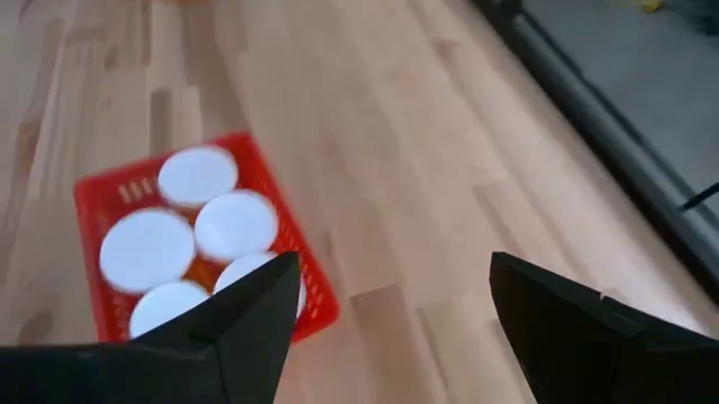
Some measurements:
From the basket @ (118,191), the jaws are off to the right as seen in the photo.
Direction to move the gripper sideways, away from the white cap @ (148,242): right.
